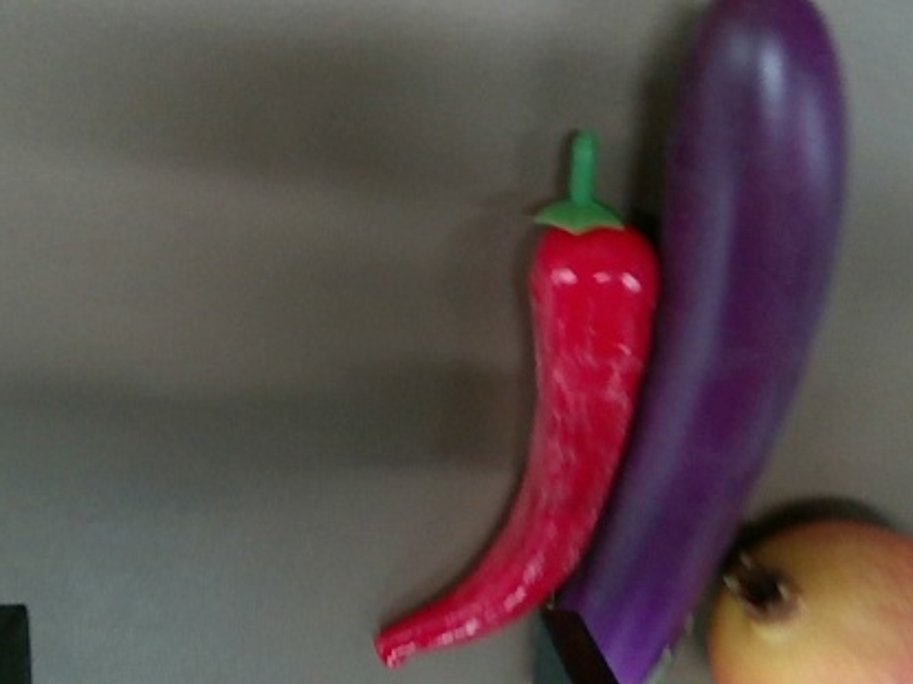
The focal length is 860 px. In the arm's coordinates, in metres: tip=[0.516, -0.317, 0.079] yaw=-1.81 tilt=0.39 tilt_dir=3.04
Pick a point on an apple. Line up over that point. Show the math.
Apple: pixel (856, 652)
Going straight down, the gripper lands at: (283, 400)
Error right in the image ≈ 0.144 m
Error up in the image ≈ -0.048 m
Image right, in the arm's axes = (cos(yaw), sin(yaw)) = (cos(-1.81), sin(-1.81)) = (-0.237, -0.972)
Image up, in the arm's axes = (-sin(yaw), cos(yaw)) = (0.972, -0.237)
Move = error right × image right + error up × image up = 0.144 × (-0.237, -0.972) + (-0.048) × (0.972, -0.237) = (-0.081, -0.129) m
Target = tip + move = (0.516, -0.317) + (-0.081, -0.129) = (0.435, -0.446) m
Distance to move = √((-0.081)² + (-0.129)²) = 0.152 m
Already lined up (within 0.02 m)? 0.152 ≥ 0.02, so no
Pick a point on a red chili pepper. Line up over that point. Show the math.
Red chili pepper: pixel (592, 282)
Going straight down, the gripper lands at: (283, 400)
Error right in the image ≈ 0.075 m
Error up in the image ≈ 0.043 m
Image right, in the arm's axes = (cos(yaw), sin(yaw)) = (cos(-1.81), sin(-1.81)) = (-0.237, -0.972)
Image up, in the arm's axes = (-sin(yaw), cos(yaw)) = (0.972, -0.237)
Move = error right × image right + error up × image up = 0.075 × (-0.237, -0.972) + 0.043 × (0.972, -0.237) = (0.024, -0.083) m
Target = tip + move = (0.516, -0.317) + (0.024, -0.083) = (0.540, -0.400) m
Distance to move = √(0.024² + (-0.083)²) = 0.086 m
Already lined up (within 0.02 m)? 0.086 ≥ 0.02, so no
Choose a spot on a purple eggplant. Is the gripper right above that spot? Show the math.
Purple eggplant: pixel (755, 179)
Going straight down, the gripper lands at: (283, 400)
Error right in the image ≈ 0.104 m
Error up in the image ≈ 0.071 m
Image right, in the arm's axes = (cos(yaw), sin(yaw)) = (cos(-1.81), sin(-1.81)) = (-0.237, -0.972)
Image up, in the arm's axes = (-sin(yaw), cos(yaw)) = (0.972, -0.237)
Move = error right × image right + error up × image up = 0.104 × (-0.237, -0.972) + 0.071 × (0.972, -0.237) = (0.044, -0.118) m
Target = tip + move = (0.516, -0.317) + (0.044, -0.118) = (0.560, -0.435) m
Distance to move = √(0.044² + (-0.118)²) = 0.126 m
Lined up (within 0.02 m)? 0.126 ≥ 0.02, so no
